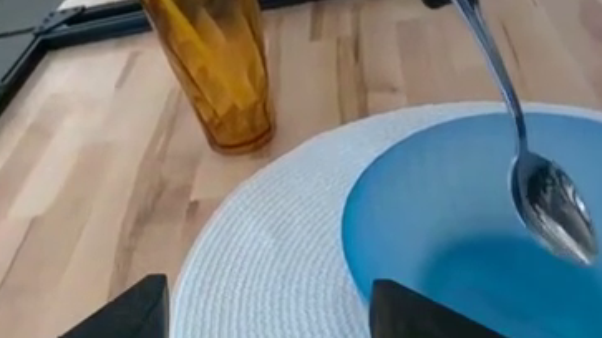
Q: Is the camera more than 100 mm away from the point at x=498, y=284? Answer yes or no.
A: yes
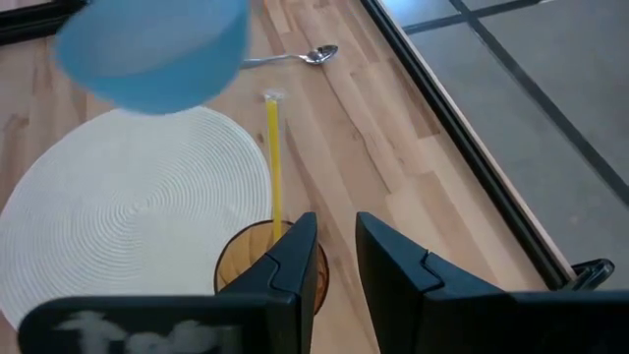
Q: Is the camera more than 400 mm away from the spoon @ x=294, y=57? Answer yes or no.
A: yes
